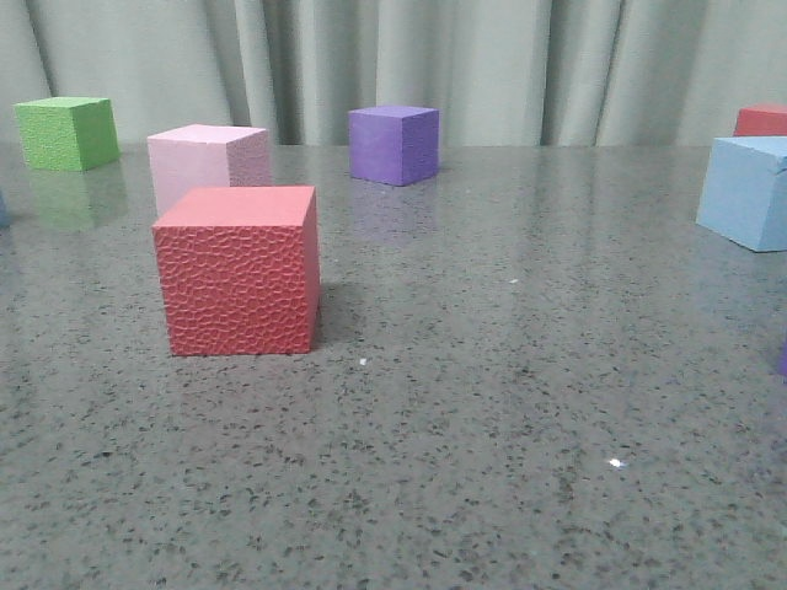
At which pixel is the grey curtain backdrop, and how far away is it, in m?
(494, 73), 0.676 m
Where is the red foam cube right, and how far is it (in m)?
(749, 122), 0.545 m
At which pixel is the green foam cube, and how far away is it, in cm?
(57, 134), 56.1 cm
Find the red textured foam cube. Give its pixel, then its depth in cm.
(240, 266), 25.0 cm
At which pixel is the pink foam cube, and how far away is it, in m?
(199, 156), 0.410 m
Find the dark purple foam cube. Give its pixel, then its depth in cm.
(397, 146), 51.8 cm
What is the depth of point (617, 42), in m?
0.66
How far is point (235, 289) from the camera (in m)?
0.25
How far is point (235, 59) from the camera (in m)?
0.73
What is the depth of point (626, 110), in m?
0.68
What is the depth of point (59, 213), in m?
0.59
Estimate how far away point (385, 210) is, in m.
0.55
